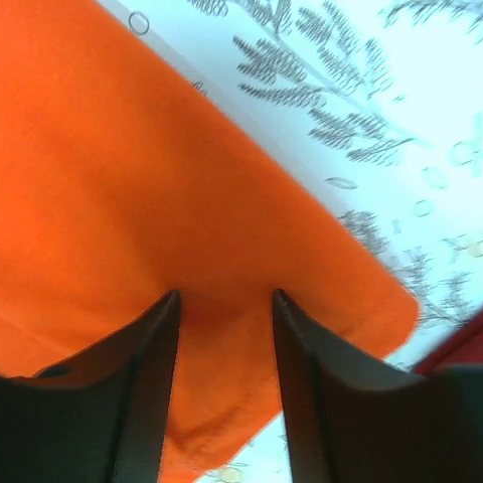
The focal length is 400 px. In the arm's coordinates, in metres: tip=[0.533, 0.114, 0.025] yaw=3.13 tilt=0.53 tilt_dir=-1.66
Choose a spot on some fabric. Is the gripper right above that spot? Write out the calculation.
Fabric: pixel (79, 186)
Where the gripper would land: (225, 296)
Gap right in the picture ≈ -0.050 m
Gap up in the picture ≈ 0.041 m
Picture right, in the arm's axes = (cos(yaw), sin(yaw)) = (cos(3.13), sin(3.13)) = (-1.000, 0.012)
Picture up, in the arm's axes = (-sin(yaw), cos(yaw)) = (-0.012, -1.000)
Move = gap right * picture right + gap up * picture up = -0.050 * (-1.000, 0.012) + 0.041 * (-0.012, -1.000) = (0.050, -0.042) m
Goal = tip + move = (0.533, 0.114) + (0.050, -0.042) = (0.583, 0.072) m
Length of the move = sqrt(0.050^2 + (-0.042)^2) = 0.065 m
Lined up (within 0.02 m)? 0.065 >= 0.02, so no
